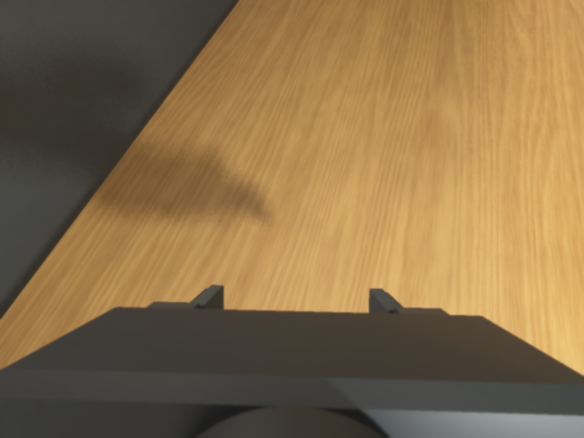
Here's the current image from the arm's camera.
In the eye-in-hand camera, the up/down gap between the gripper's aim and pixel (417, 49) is 29.3 centimeters up.
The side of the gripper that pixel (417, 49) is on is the right.
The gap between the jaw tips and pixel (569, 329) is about 25.7 centimeters.
